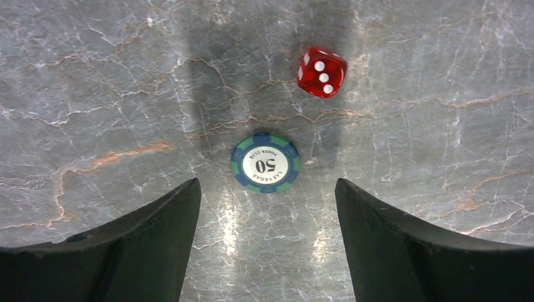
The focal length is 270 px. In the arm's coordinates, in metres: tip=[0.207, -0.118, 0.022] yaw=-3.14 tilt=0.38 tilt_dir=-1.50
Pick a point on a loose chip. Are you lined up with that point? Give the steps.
Loose chip: pixel (266, 162)
Where the gripper would land: (268, 174)
Gap right in the image ≈ -0.002 m
Gap up in the image ≈ 0.008 m
Image right, in the arm's axes = (cos(yaw), sin(yaw)) = (cos(-3.14), sin(-3.14)) = (-1.000, -0.002)
Image up, in the arm's axes = (-sin(yaw), cos(yaw)) = (0.002, -1.000)
Move = gap right × image right + gap up × image up = -0.002 × (-1.000, -0.002) + 0.008 × (0.002, -1.000) = (0.002, -0.008) m
Goal = tip + move = (0.207, -0.118) + (0.002, -0.008) = (0.209, -0.126) m
Distance to move = √(0.002² + (-0.008)²) = 0.008 m
Lined up (within 0.02 m)? 0.008 < 0.02, so yes
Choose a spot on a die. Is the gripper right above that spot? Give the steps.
Die: pixel (321, 70)
Where the gripper would land: (268, 174)
Gap right in the image ≈ 0.022 m
Gap up in the image ≈ 0.063 m
Image right, in the arm's axes = (cos(yaw), sin(yaw)) = (cos(-3.14), sin(-3.14)) = (-1.000, -0.002)
Image up, in the arm's axes = (-sin(yaw), cos(yaw)) = (0.002, -1.000)
Move = gap right × image right + gap up × image up = 0.022 × (-1.000, -0.002) + 0.063 × (0.002, -1.000) = (-0.022, -0.063) m
Goal = tip + move = (0.207, -0.118) + (-0.022, -0.063) = (0.185, -0.181) m
Distance to move = √((-0.022)² + (-0.063)²) = 0.067 m
Lined up (within 0.02 m)? 0.067 ≥ 0.02, so no
